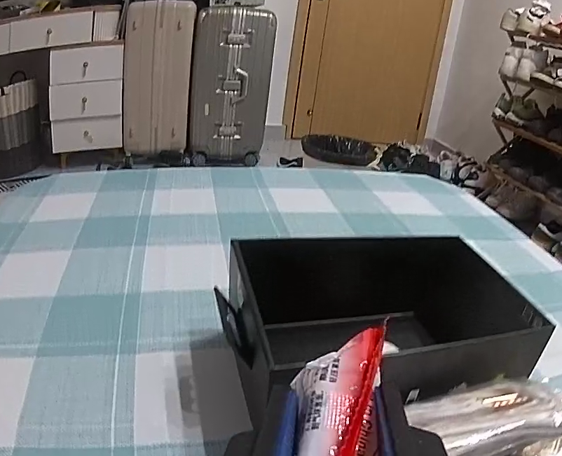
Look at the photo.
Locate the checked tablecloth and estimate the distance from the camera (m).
(59, 311), 0.3 metres
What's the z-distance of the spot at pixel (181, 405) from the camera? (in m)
0.2 metres.
